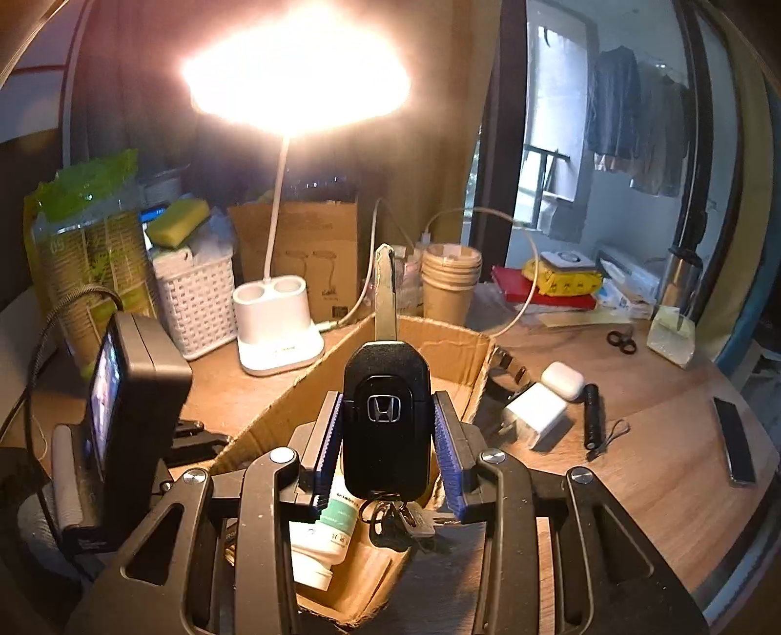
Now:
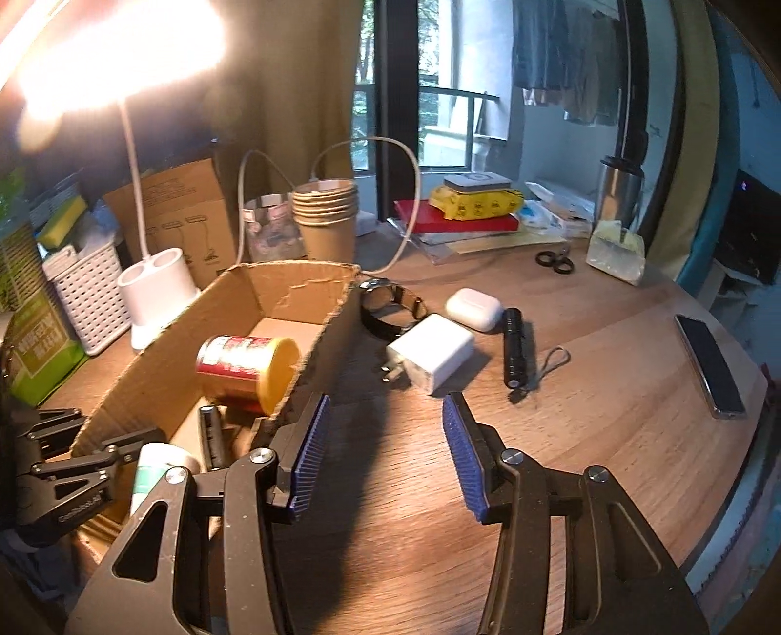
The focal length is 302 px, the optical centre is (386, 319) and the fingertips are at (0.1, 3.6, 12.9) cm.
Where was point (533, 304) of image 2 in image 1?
[604, 380]
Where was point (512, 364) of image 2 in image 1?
[591, 431]
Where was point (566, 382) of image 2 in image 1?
[625, 447]
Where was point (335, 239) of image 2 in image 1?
[457, 303]
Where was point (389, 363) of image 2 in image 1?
[505, 420]
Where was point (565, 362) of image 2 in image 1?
[626, 432]
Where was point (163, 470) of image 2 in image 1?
[345, 503]
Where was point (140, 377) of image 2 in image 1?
[289, 407]
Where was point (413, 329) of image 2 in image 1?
[523, 394]
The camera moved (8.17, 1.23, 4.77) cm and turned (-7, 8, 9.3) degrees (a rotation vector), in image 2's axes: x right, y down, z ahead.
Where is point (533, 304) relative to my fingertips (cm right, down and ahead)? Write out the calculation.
Match in image 1: (604, 380)
Lens distortion: too large to triangulate
Depth by eye ≈ 30.7 cm
Right of the camera ≈ 16.3 cm
Down from the camera ≈ -1.7 cm
Offset = (right, down, depth) - fingertips = (16.3, -1.7, 30.7) - (0.1, 3.6, 12.9) = (16.2, -5.3, 17.8) cm
Between the fingers? no
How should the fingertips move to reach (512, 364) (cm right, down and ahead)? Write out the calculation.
Match in image 1: (591, 431)
Lens distortion: too large to triangulate
Depth by eye ≈ 22.3 cm
Right of the camera ≈ 10.0 cm
Down from the camera ≈ 3.6 cm
Offset = (right, down, depth) - fingertips = (10.0, 3.6, 22.3) - (0.1, 3.6, 12.9) = (9.9, 0.0, 9.4) cm
Between the fingers? no
